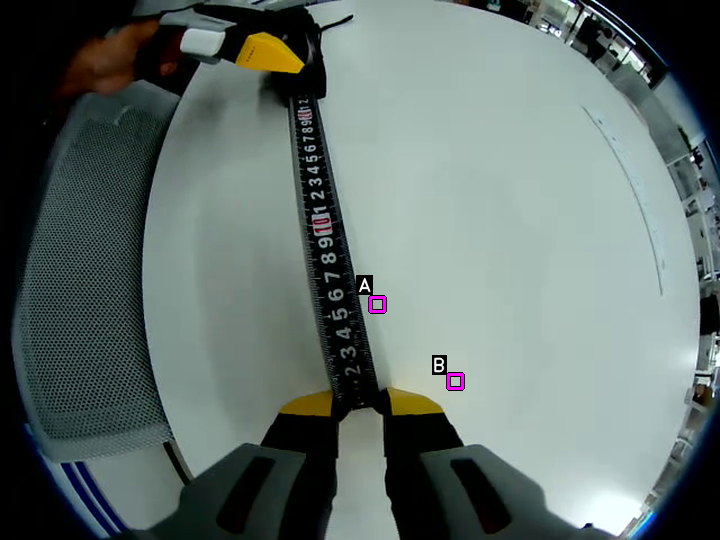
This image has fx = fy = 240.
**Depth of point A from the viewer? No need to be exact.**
Somewhere near 133 mm.

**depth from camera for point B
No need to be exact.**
Estimated at 124 mm.

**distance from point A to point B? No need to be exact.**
About 67 mm.

